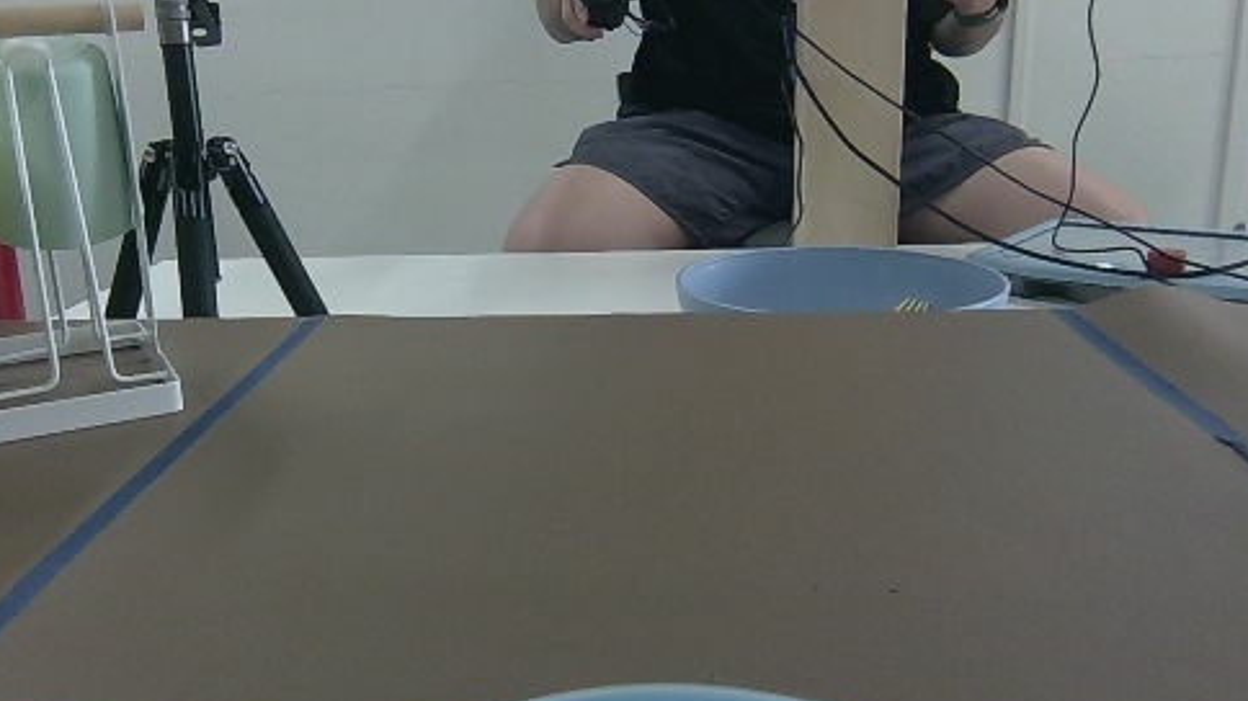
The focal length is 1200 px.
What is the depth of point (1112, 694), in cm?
28.8
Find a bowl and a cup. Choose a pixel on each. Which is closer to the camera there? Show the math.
Bowl: at (800, 277), depth ≈ 81.0 cm
Cup: at (42, 91), depth ≈ 51.9 cm
Comparison: 51.9 < 81.0
Closer: cup
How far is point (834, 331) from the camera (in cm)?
60.5
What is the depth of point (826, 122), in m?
1.18
